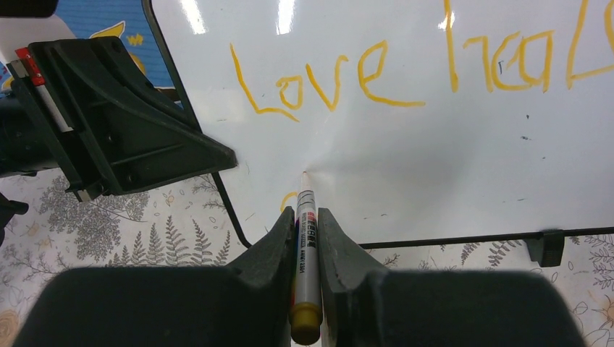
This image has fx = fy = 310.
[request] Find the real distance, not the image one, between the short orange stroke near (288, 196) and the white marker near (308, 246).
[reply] 12.0 cm
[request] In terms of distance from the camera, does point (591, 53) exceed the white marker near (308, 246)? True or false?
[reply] true
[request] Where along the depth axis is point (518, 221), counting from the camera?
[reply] 21.7 cm
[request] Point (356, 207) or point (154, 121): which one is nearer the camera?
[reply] point (154, 121)
